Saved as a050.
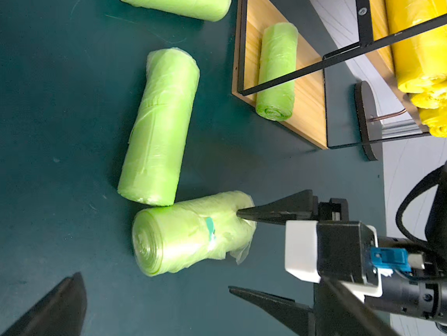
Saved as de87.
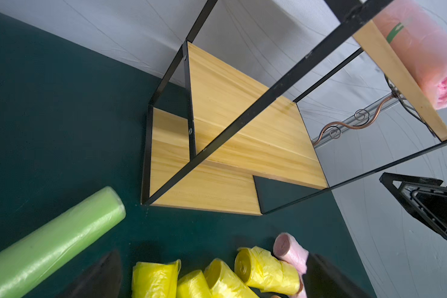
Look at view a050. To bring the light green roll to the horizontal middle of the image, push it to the right.
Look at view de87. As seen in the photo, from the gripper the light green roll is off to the left.
